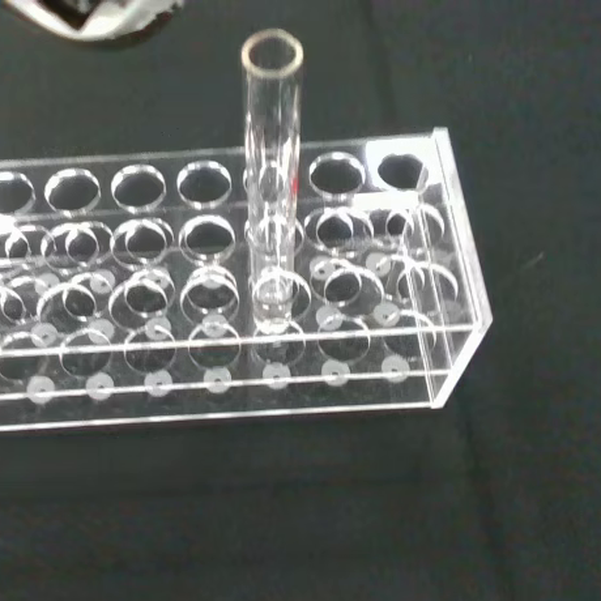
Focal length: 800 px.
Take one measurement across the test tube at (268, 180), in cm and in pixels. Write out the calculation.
Real size ~ 1.6 cm
Opposite edges: (246, 180), (297, 180)
Apparent size = 297 - 246 = 51 px
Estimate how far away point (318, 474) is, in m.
0.30
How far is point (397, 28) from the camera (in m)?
0.42
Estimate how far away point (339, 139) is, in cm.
38.2
